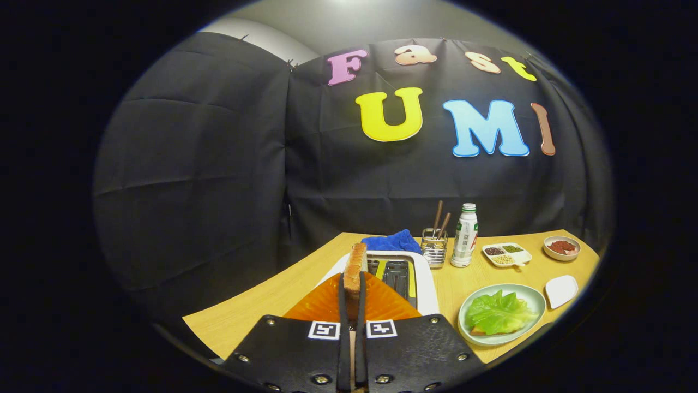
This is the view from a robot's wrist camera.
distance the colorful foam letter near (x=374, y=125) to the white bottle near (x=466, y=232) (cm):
60.2
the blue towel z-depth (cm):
50.0
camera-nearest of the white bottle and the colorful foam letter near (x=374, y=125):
white bottle
